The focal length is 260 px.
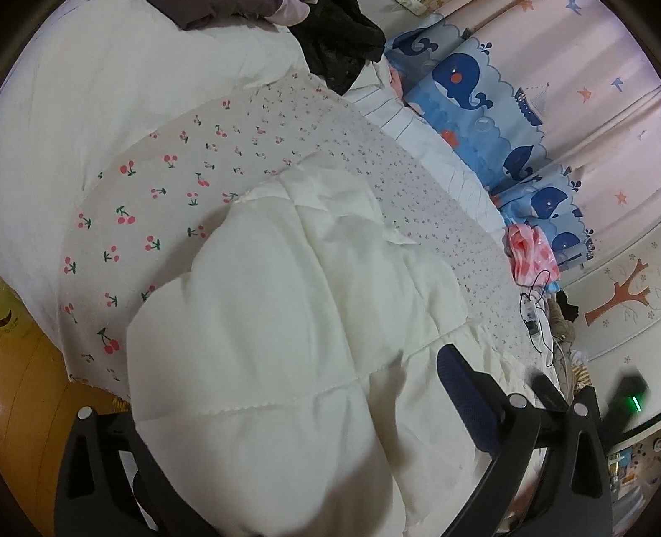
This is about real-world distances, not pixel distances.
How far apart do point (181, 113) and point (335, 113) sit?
1.349ft

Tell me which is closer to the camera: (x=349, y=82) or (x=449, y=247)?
(x=449, y=247)

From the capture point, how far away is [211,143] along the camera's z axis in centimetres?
22.7

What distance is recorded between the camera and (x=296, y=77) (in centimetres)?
45.3

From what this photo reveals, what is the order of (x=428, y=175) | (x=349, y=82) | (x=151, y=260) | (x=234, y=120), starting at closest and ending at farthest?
1. (x=151, y=260)
2. (x=234, y=120)
3. (x=349, y=82)
4. (x=428, y=175)

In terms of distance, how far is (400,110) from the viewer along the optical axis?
78.4cm

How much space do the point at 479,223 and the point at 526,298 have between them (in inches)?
17.57

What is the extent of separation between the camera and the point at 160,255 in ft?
0.491

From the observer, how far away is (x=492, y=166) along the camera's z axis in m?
1.029

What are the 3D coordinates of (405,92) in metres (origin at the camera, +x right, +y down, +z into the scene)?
(0.329, -0.782, 0.912)

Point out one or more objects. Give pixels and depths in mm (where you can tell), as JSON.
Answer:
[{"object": "wooden floor", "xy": [27, 395]}, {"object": "cherry-print bedspread", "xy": [165, 198], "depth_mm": 166}, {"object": "cream quilted padded garment", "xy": [265, 332]}]

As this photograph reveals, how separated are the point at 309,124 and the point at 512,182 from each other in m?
1.232

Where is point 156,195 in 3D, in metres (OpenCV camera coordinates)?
(-0.135, -0.058, 0.162)

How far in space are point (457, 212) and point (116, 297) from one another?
0.819 m

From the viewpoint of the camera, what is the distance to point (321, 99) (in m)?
0.498

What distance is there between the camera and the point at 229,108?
0.251 meters

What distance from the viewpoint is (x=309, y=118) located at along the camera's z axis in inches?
16.29

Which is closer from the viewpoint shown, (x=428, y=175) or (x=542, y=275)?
(x=428, y=175)
